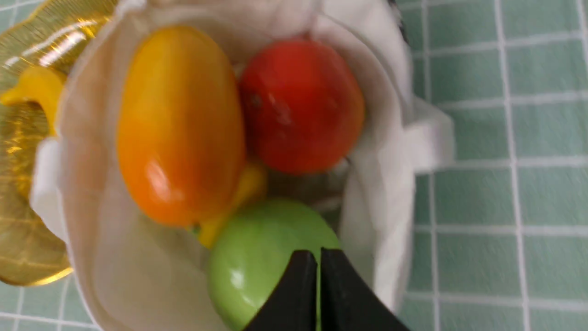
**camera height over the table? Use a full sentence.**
The lens's height over the table is 27.8 centimetres.

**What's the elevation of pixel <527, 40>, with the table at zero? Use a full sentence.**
Pixel <527, 40> is 0.0 centimetres above the table.

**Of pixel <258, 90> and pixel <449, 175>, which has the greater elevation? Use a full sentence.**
The one that's higher is pixel <258, 90>.

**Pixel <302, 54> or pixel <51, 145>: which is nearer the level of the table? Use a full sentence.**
The one that's lower is pixel <302, 54>.

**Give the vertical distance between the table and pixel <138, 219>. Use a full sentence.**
Measured up from the table, pixel <138, 219> is at 8.1 centimetres.

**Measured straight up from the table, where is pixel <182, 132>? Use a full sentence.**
Measured up from the table, pixel <182, 132> is at 13.0 centimetres.

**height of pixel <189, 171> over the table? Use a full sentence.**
Measured up from the table, pixel <189, 171> is at 12.6 centimetres.

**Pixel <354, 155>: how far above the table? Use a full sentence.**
Pixel <354, 155> is 1.5 centimetres above the table.

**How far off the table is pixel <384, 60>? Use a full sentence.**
Pixel <384, 60> is 4.4 centimetres above the table.

